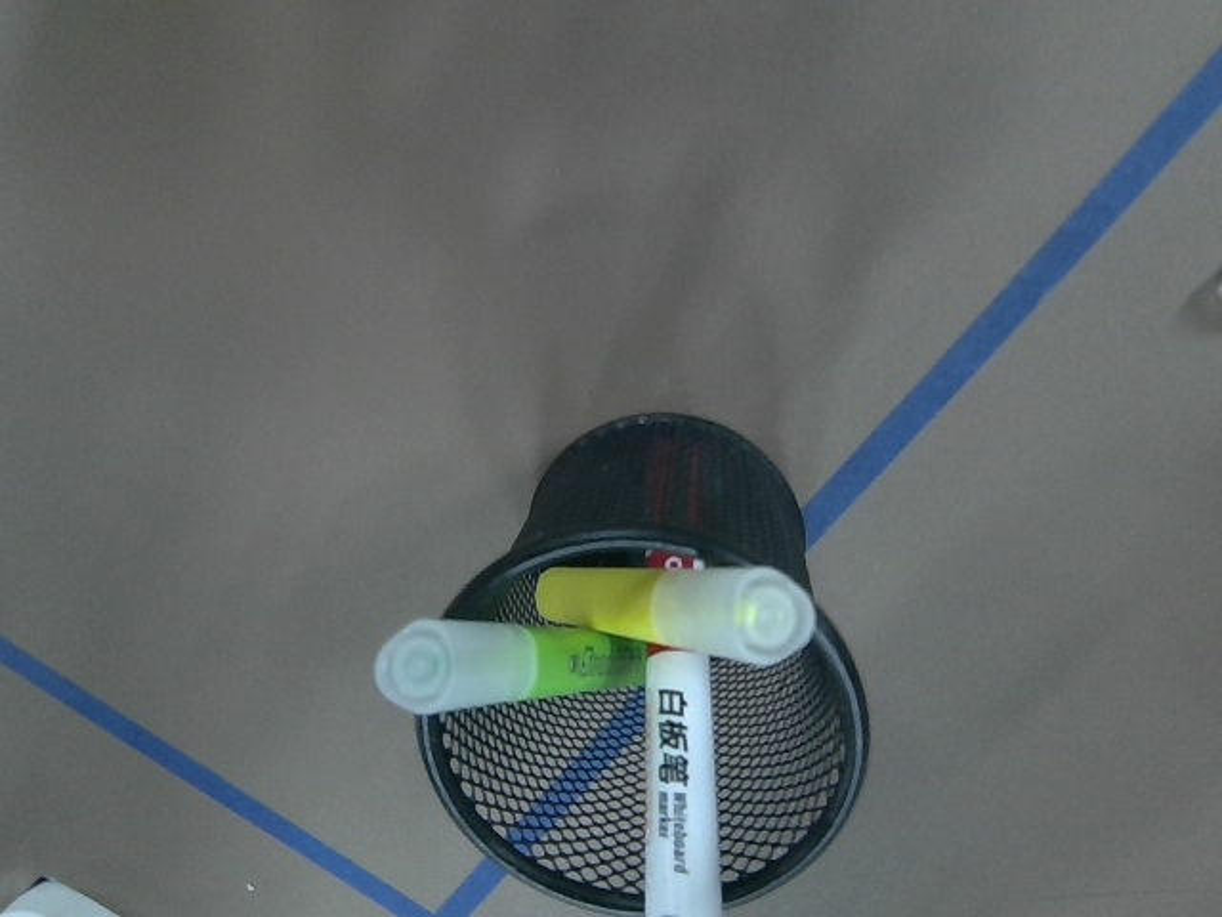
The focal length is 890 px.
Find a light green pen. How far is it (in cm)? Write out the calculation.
Location: (440, 667)
Edges: (510, 625), (510, 700)
Apparent span = 700 - 625 = 75 px
True span: about 1.4 cm
Depth = focal length * true span / apparent span = 890 * 1.4 / 75 = 16.6 cm
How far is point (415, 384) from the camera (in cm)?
25.9
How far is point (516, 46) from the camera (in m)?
0.228
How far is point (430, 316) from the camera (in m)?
0.252
